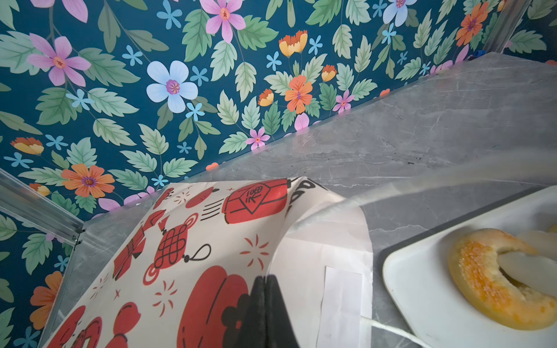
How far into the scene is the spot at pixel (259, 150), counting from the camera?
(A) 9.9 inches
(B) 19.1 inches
B
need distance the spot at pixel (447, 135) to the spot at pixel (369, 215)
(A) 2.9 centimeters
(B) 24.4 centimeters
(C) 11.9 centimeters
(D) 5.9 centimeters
B
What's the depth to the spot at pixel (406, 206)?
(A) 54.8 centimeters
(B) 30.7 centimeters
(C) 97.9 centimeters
B
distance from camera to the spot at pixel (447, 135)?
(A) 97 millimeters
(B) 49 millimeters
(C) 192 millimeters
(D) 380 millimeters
D
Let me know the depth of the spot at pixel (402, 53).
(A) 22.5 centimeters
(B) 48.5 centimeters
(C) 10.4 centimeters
B
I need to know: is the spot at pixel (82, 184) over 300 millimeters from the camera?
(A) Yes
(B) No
A
